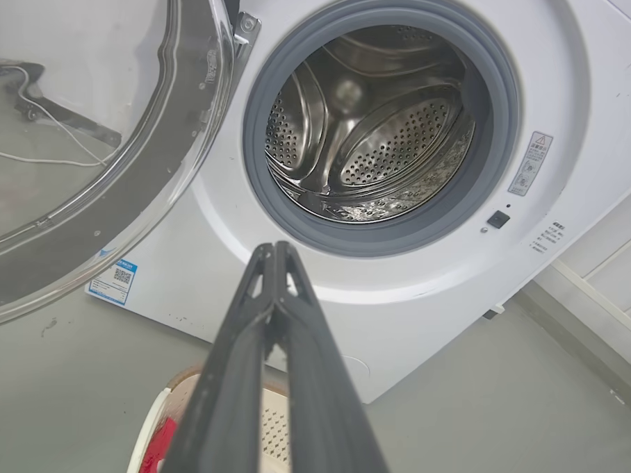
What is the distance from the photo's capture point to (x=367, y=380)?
678 millimetres

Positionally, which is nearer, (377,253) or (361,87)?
(377,253)

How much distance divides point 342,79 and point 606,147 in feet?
1.627

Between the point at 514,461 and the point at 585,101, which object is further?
the point at 514,461

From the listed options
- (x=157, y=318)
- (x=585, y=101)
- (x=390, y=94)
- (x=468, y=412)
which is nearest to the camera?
(x=585, y=101)

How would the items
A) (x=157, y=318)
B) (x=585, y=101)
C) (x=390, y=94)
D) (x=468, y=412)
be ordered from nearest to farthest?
(x=585, y=101) < (x=157, y=318) < (x=390, y=94) < (x=468, y=412)

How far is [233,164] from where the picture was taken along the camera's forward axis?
460 mm

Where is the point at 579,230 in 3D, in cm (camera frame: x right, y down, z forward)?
(35.8, -0.8, 48.8)

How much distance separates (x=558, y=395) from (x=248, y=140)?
137.7cm

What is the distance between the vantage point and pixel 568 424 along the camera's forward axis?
1.116 m

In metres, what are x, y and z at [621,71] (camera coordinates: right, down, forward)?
(0.331, -0.179, 0.380)

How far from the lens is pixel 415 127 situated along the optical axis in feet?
2.435

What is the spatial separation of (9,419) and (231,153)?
1.546 feet

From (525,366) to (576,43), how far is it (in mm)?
1207

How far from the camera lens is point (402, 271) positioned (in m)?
0.552

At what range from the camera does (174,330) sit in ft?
2.087

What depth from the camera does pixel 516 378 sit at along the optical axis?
116.9 cm

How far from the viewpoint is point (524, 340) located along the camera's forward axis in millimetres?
1407

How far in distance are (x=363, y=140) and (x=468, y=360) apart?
2.548ft

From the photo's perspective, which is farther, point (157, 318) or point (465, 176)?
point (157, 318)

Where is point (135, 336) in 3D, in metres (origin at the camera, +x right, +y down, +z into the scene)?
(-0.328, 0.183, 0.592)

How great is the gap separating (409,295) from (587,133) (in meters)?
0.309

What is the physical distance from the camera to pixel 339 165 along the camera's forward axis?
0.841m
